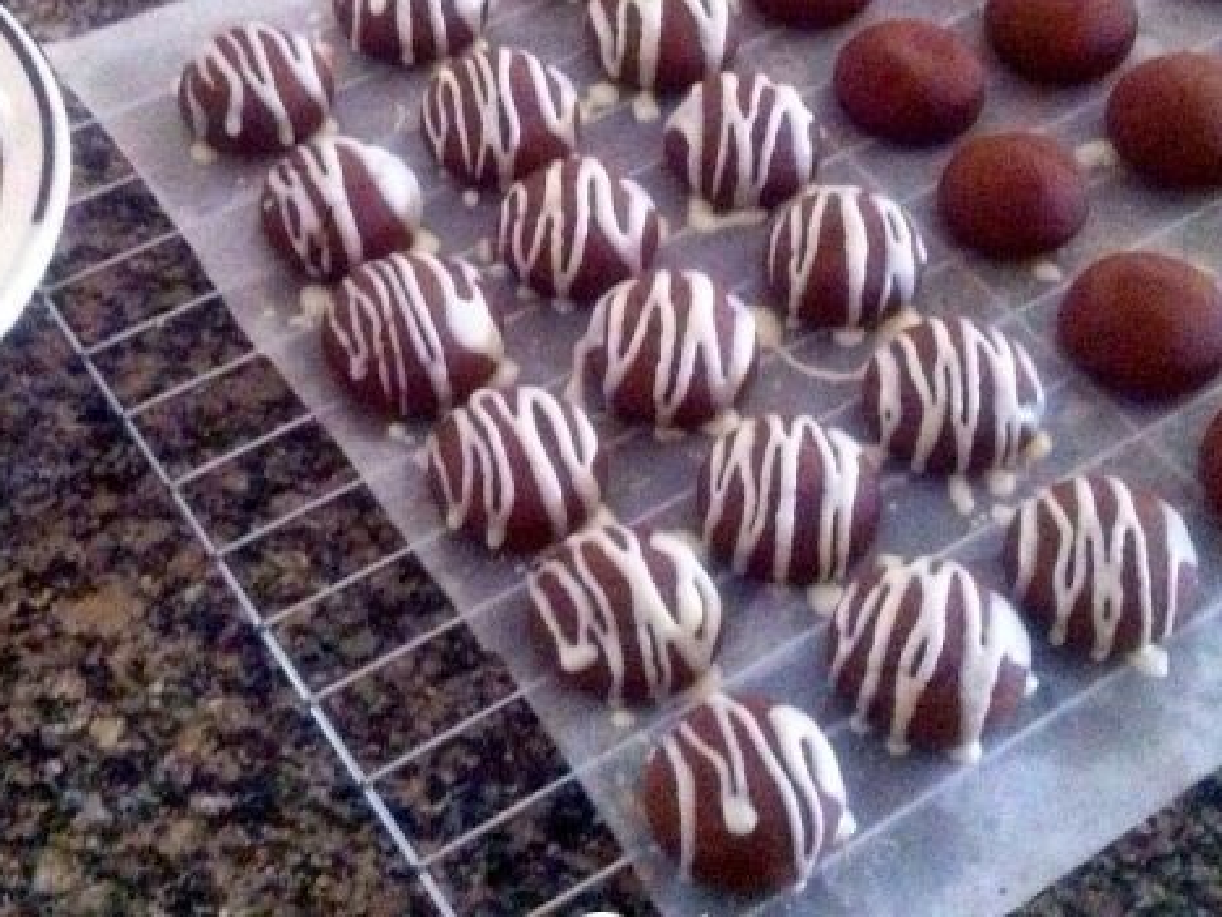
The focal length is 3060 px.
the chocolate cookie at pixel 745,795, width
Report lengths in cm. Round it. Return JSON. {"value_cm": 5}
